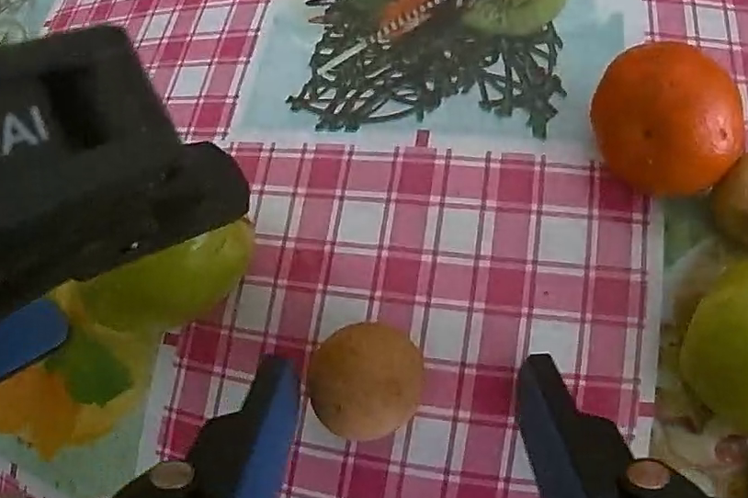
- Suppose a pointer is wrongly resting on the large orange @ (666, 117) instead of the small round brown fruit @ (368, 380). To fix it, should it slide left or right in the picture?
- Left
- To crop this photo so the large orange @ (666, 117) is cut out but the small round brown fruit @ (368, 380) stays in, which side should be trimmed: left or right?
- Right
